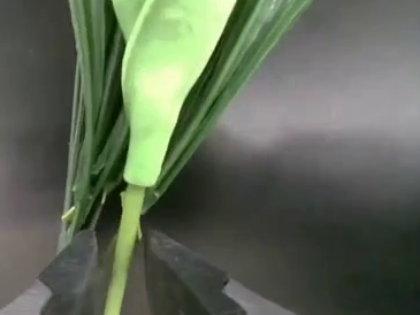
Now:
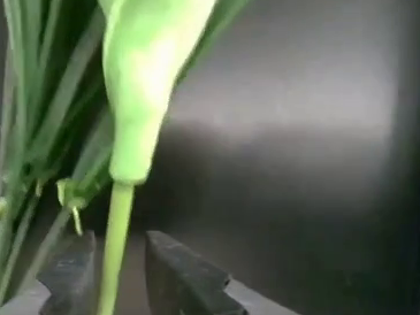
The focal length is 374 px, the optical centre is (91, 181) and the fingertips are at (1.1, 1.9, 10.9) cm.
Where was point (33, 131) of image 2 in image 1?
[102, 144]
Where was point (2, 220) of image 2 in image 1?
[71, 227]
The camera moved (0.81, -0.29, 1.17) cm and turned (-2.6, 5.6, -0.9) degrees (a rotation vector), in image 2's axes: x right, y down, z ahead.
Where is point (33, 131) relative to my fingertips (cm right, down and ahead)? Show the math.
In image 1: (102, 144)
Lens distortion: small
Corrected for the turn = (102, 144) rotated by (2.6, -5.6, 0.9) degrees = (66, 127)
Disparity in x = 66 - 33 = 33 px
Pixels from centre = 66 - 91 = -25 px
Depth = (focal length * move right - pixels from centre * move ahead) / disparity = (374 * 0.81 - (-25) * 1.17) / 33 = (302.94 - (-29.25)) / 33 = 332.19 / 33 = 10.1 cm
Right of the camera = (x - centre x) * depth / focal length = (33 - 91) * 10.1 / 374 = -1.6 cm
Down from the camera = (y - centre y) * depth / focal length = (131 - 181) * 10.1 / 374 = -1.4 cm
Offset = (right, down, depth) - fingertips = (-1.6, -1.4, 10.1) - (1.1, 1.9, 10.9) = (-2.7, -3.3, -0.8) cm
Would closing now pinch that exact spot? no
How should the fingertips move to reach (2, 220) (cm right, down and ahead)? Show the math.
In image 1: (71, 227)
Lens distortion: small
Corrected for the turn = (71, 227) rotated by (2.6, -5.6, 0.9) degrees = (34, 210)
Disparity in x = 34 - 2 = 32 px
Pixels from centre = 34 - 91 = -57 px
Depth = (focal length * move right - pixels from centre * move ahead) / disparity = (374 * 0.81 - (-57) * 1.17) / 32 = (302.94 - (-66.69)) / 32 = 369.63 / 32 = 11.6 cm
Right of the camera = (x - centre x) * depth / focal length = (2 - 91) * 11.6 / 374 = -2.8 cm
Down from the camera = (y - centre y) * depth / focal length = (220 - 181) * 11.6 / 374 = 1.2 cm
Offset = (right, down, depth) - fingertips = (-2.8, 1.2, 11.6) - (1.1, 1.9, 10.9) = (-3.9, -0.7, 0.7) cm
Would closing now pinch that exact spot? maybe
